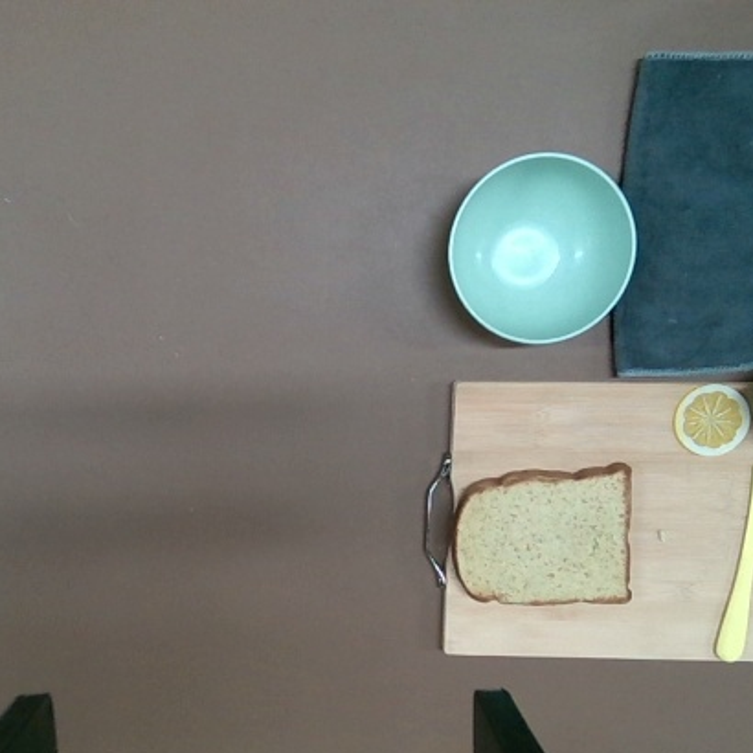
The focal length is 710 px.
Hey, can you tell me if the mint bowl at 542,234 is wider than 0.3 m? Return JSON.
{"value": false}
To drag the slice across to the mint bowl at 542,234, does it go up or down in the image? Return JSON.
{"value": "up"}
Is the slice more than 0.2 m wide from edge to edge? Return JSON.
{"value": false}
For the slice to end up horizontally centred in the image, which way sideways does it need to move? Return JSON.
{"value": "left"}
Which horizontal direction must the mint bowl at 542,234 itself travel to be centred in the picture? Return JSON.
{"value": "left"}
